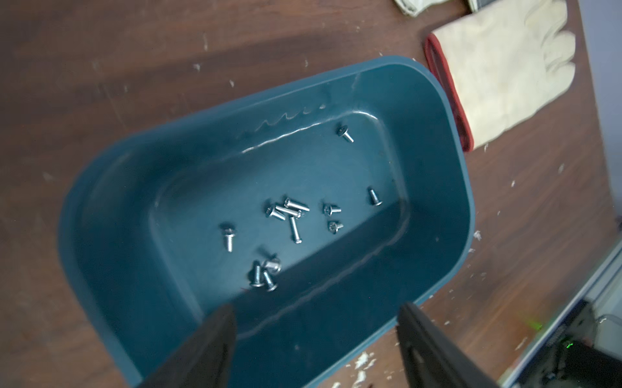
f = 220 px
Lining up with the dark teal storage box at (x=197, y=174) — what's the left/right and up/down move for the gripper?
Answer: Left 0.088 m / up 0.024 m
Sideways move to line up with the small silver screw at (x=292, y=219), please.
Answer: Left 0.018 m
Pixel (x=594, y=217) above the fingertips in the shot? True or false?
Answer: True
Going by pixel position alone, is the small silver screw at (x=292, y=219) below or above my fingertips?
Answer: Above
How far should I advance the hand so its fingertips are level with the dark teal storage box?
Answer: ~0.091 m
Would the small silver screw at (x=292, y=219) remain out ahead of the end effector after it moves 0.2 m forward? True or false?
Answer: False
